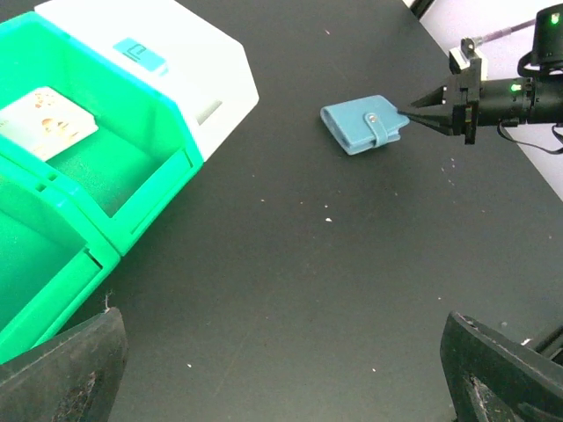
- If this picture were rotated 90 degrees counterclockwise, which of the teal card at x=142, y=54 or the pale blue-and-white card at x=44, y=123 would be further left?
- the teal card
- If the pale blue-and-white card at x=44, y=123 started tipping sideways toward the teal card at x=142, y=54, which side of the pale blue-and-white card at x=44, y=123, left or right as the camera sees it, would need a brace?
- right
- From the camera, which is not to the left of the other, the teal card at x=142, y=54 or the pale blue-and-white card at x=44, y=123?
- the teal card
